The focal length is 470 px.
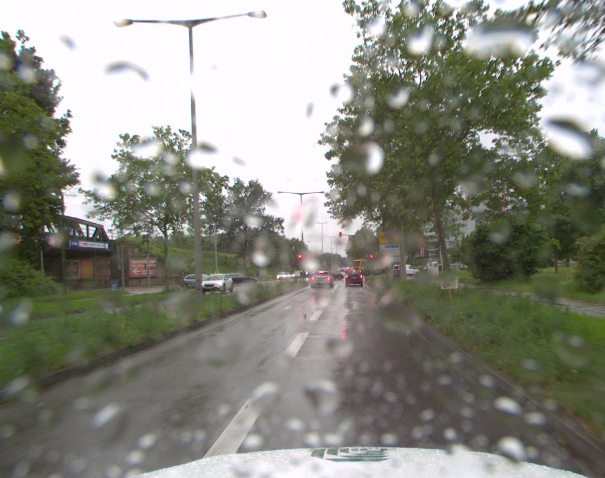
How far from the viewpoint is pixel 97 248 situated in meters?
64.3

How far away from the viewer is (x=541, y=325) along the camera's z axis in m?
6.64

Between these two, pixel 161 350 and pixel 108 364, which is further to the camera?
pixel 161 350

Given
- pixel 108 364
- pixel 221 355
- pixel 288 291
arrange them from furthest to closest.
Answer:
pixel 288 291 → pixel 221 355 → pixel 108 364

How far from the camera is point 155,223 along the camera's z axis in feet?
126

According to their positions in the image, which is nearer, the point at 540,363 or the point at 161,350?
the point at 540,363

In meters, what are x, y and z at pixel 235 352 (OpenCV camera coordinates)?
(-1.24, 2.14, 8.98)

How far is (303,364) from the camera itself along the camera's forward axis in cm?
752

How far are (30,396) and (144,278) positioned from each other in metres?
66.5

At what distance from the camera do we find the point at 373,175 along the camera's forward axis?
3257cm

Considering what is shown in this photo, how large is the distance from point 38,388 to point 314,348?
15.0 ft

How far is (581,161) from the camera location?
207ft

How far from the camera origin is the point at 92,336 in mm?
8247

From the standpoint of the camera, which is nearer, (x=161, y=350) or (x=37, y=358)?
(x=37, y=358)

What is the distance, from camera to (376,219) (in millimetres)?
44608

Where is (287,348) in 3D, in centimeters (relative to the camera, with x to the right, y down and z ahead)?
(-27, 216, 935)

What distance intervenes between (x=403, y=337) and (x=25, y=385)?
131ft

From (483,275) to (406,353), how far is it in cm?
1184

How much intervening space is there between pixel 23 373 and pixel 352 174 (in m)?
28.8

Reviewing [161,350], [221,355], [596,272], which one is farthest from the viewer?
[596,272]

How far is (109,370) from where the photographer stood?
7.80 metres

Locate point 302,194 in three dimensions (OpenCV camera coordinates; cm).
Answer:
(29, -486, 5388)

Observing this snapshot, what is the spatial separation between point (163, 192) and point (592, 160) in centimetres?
5818
